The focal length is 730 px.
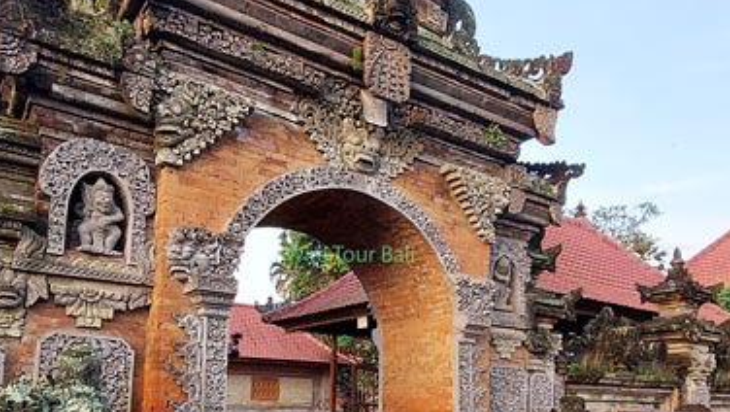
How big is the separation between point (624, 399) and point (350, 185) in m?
4.56

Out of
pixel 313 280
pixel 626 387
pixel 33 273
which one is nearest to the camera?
pixel 33 273

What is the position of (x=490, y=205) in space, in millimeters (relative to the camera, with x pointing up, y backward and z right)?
(1, -7659, 1307)

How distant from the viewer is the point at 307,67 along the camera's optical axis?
6.57 meters

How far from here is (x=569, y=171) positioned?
8892mm

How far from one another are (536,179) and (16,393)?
6022 millimetres

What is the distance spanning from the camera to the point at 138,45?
18.2 feet

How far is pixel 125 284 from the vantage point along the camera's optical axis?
5.34 meters

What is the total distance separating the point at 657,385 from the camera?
356 inches

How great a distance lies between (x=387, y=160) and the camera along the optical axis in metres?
7.00

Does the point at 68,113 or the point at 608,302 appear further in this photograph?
the point at 608,302

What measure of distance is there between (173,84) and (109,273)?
60.1 inches

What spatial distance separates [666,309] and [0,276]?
26.7ft

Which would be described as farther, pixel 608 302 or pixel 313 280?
pixel 313 280

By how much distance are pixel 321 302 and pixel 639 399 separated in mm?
5956

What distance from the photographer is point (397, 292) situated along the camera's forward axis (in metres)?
7.79

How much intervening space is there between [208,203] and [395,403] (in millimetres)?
3282

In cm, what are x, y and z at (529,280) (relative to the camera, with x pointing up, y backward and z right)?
(-83, -805, 181)

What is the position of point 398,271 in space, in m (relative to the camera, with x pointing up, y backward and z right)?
(-0.69, -7.67, 0.36)

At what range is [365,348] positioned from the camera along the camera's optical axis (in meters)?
13.7

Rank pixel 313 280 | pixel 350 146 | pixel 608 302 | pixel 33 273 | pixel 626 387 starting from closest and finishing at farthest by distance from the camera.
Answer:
1. pixel 33 273
2. pixel 350 146
3. pixel 626 387
4. pixel 608 302
5. pixel 313 280

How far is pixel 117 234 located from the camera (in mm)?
5412

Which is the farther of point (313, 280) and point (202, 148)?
point (313, 280)
